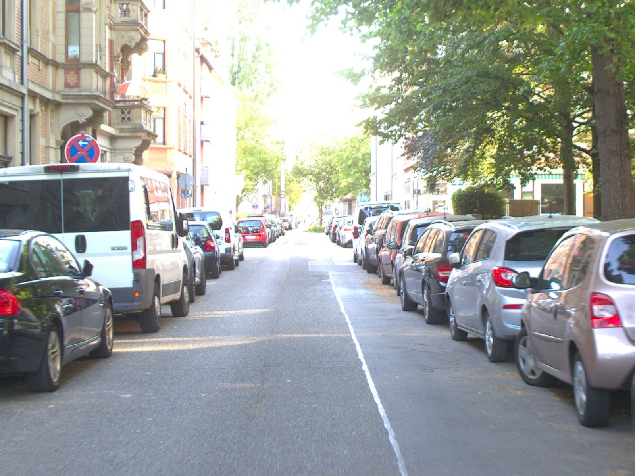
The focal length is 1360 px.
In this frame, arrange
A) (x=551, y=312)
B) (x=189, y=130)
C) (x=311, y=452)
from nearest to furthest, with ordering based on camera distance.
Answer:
1. (x=311, y=452)
2. (x=551, y=312)
3. (x=189, y=130)

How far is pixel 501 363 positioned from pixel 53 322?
4.96 meters

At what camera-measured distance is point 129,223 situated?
55.1 ft

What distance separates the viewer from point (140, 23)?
4525cm

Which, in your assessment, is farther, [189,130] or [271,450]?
[189,130]

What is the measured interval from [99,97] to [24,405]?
24.7 meters

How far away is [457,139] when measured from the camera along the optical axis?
44.1 metres

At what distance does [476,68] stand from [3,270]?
27.8 m

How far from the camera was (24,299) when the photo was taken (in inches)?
436

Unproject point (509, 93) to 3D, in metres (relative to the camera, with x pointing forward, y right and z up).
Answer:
(35.50, 5.03, 3.76)

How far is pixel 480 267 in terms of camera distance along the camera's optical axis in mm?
15351

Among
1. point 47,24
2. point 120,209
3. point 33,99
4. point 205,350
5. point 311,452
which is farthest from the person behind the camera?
point 47,24

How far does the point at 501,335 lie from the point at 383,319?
18.4ft

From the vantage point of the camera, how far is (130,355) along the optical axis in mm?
14735

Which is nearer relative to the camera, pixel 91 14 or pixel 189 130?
pixel 91 14

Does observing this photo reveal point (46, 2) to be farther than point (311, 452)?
Yes

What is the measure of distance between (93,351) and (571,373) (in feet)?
16.9

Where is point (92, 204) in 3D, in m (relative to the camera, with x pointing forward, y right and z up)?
(16.75, -2.76, 0.40)

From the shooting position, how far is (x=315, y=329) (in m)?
17.8

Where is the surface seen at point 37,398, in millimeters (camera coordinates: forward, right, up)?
(11516, -2371, -1345)

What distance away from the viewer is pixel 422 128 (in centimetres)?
3801

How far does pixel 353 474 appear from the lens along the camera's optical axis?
26.3 ft

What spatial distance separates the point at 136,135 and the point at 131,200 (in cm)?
2893
